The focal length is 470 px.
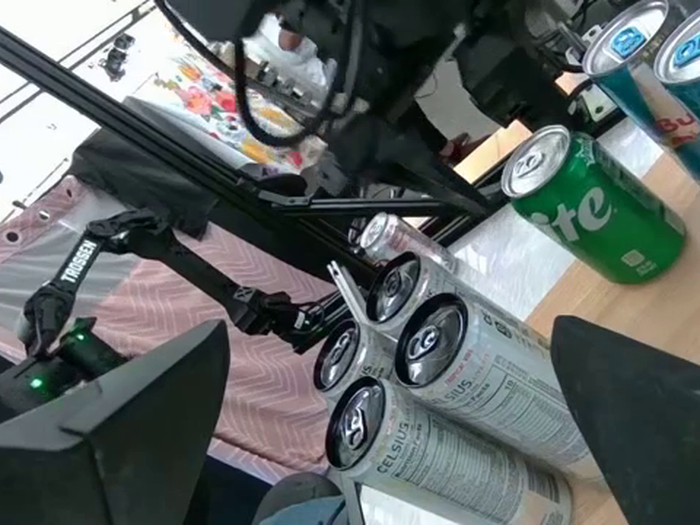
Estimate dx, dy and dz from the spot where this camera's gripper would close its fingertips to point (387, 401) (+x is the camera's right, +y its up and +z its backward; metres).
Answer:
(0.010, -0.057, -0.144)

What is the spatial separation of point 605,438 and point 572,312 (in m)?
0.315

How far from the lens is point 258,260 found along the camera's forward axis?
2.124 meters

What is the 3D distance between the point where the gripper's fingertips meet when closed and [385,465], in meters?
0.163

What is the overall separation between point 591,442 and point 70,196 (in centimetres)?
219.0

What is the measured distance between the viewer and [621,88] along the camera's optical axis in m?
0.279

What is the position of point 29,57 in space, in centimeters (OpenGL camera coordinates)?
(-40.3, 25.8, -58.0)

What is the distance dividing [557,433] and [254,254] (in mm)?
1968

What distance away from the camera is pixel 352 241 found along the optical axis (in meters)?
0.736

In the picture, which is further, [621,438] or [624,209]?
[624,209]

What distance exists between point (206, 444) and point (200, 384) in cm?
1.4

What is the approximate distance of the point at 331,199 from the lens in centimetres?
69.5

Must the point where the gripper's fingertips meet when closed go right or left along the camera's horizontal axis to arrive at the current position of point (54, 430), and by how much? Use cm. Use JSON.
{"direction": "left", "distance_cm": 4.5}

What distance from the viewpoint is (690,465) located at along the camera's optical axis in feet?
0.237

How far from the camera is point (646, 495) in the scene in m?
0.081

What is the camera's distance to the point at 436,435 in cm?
25.8

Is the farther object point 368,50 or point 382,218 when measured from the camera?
point 382,218

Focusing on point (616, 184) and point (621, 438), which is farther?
point (616, 184)

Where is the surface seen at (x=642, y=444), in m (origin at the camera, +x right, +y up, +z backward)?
(0.051, -0.032, -0.082)

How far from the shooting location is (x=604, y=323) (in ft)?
1.144

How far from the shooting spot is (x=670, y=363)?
0.081 metres

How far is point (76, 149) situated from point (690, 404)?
2338mm

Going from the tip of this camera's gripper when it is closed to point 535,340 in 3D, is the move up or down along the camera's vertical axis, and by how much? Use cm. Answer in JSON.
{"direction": "down", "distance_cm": 2.5}

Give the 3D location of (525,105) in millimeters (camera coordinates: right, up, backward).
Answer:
(196, 175, -522)

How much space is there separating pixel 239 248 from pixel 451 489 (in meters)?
1.945

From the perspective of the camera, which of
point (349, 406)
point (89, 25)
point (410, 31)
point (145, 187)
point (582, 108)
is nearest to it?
point (410, 31)

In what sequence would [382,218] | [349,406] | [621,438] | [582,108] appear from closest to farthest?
[621,438] → [349,406] → [582,108] → [382,218]
